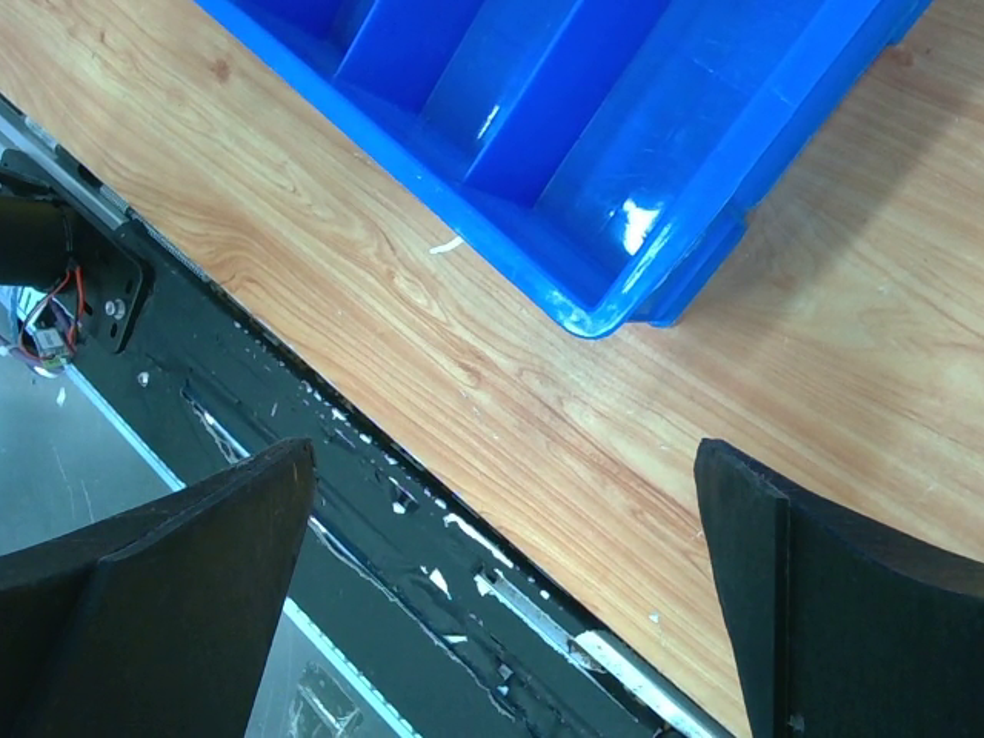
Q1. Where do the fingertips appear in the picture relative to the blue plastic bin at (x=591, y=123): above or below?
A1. below

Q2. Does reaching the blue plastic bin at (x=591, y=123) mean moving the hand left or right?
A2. right

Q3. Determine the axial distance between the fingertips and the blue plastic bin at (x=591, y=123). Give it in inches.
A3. 7.5

